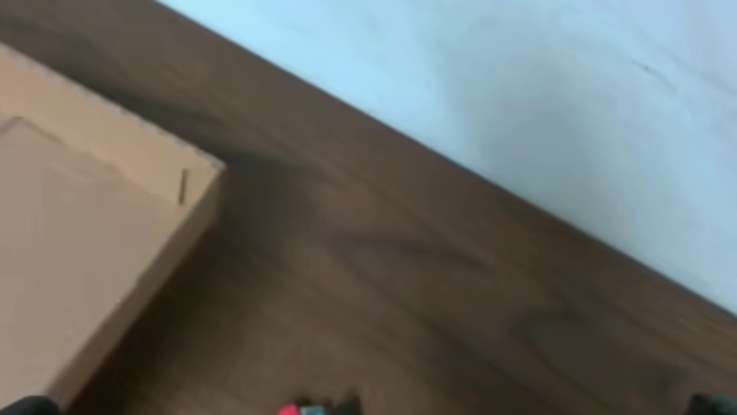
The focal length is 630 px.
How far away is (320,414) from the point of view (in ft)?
1.114

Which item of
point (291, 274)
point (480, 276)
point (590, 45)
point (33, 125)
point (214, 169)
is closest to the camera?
point (214, 169)

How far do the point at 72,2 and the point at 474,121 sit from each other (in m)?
0.306

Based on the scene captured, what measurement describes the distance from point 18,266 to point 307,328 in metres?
0.166

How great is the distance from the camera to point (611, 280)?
0.443 meters

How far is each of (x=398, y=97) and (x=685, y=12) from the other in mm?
191

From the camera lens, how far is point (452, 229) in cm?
43.6

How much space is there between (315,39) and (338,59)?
0.82 inches

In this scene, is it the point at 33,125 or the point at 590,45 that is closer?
the point at 33,125

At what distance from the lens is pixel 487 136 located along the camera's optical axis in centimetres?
43.3

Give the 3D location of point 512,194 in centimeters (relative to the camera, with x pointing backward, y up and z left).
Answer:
(-46.1, 0.9, -10.5)

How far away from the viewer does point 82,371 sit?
24.0 centimetres

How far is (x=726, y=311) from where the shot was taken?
452mm

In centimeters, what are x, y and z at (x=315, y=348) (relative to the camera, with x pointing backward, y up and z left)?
(-37.4, -8.4, 3.2)

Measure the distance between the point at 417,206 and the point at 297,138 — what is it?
0.097 m

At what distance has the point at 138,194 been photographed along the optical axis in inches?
11.97

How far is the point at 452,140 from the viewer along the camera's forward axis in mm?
451

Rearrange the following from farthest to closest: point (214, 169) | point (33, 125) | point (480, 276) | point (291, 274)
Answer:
1. point (480, 276)
2. point (291, 274)
3. point (33, 125)
4. point (214, 169)

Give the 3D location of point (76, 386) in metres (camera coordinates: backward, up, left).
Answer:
(-0.242, -0.070, 0.113)

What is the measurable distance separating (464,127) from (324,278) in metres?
0.143

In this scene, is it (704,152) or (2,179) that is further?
(704,152)

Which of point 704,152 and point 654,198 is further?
point 654,198

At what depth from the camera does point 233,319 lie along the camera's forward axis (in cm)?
37.1
